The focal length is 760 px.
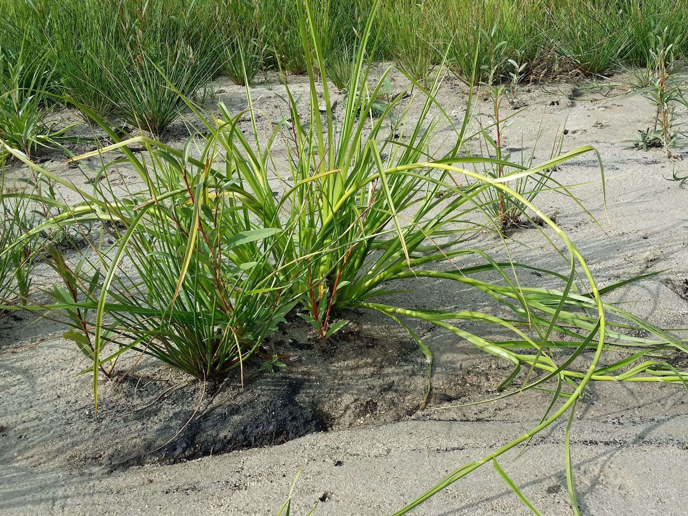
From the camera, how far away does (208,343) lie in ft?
5.14

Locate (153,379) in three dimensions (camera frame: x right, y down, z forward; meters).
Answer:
(-0.41, 0.26, 1.66)

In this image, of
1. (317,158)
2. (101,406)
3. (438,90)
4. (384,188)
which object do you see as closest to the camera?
(384,188)

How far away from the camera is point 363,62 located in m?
3.57

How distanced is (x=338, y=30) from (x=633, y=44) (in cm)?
144

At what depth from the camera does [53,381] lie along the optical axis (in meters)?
1.68

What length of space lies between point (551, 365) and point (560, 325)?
192mm

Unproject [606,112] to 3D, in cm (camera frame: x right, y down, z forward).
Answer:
(113, -63, 323)

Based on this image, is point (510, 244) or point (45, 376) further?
point (510, 244)

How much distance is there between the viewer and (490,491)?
1310mm

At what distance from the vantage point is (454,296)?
1935 millimetres

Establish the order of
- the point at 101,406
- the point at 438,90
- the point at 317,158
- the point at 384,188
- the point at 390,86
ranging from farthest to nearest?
the point at 438,90 > the point at 390,86 > the point at 317,158 > the point at 101,406 > the point at 384,188

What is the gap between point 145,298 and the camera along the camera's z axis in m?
1.61

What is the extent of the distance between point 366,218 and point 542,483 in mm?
666

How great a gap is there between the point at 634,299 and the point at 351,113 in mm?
852

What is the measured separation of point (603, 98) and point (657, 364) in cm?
209

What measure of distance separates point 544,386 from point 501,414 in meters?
0.13

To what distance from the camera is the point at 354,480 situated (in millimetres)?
1370

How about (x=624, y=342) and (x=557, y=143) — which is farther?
(x=557, y=143)

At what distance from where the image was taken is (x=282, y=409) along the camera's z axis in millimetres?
1553

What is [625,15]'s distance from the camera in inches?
147

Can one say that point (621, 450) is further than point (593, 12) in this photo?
No

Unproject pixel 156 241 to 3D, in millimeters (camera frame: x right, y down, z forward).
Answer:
(-489, -43, 2030)
